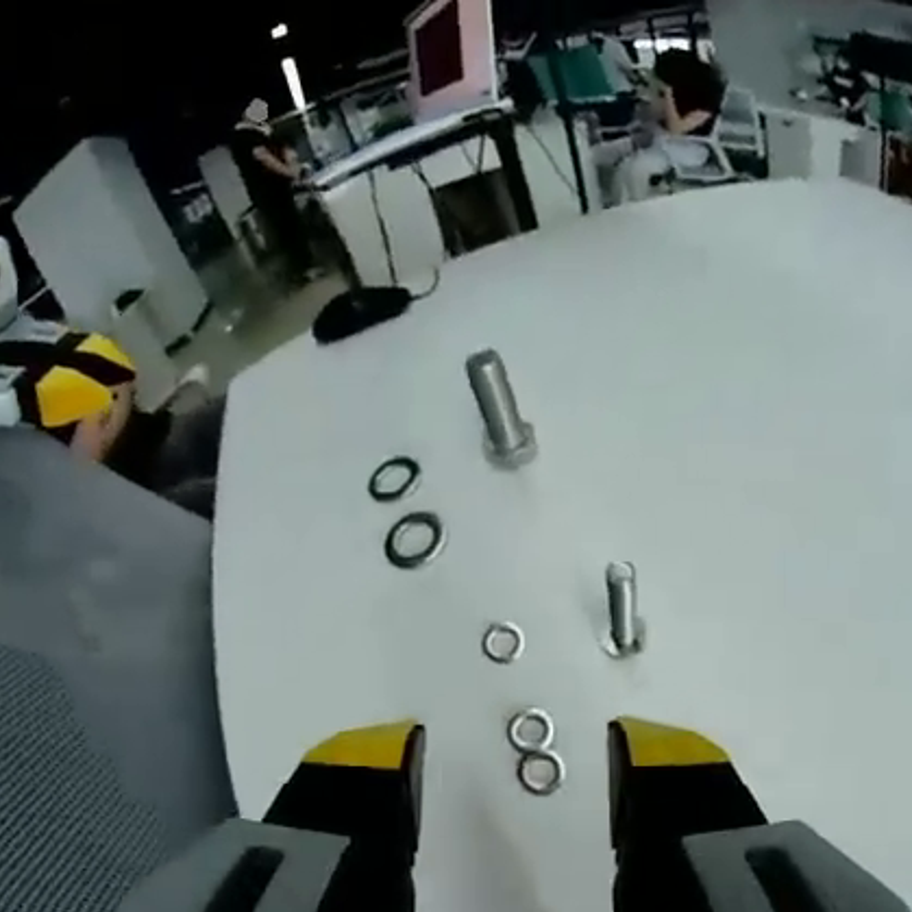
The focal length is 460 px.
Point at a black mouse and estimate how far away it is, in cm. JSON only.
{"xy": [366, 305], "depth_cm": 42.1}
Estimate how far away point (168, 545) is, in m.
0.274
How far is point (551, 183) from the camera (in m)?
1.629
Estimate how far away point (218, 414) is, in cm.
81.3
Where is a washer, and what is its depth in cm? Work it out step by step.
Location: (423, 521)
Edges: (385, 554), (442, 526)
Size in pixels = √((442 − 385)² + (554 − 526)²) = 64 px
Physical size ≈ 3.5 cm
Distance from the camera = focal length × physical size ÷ size in pixels = 460 × 3.5 ÷ 64 = 25.2 cm
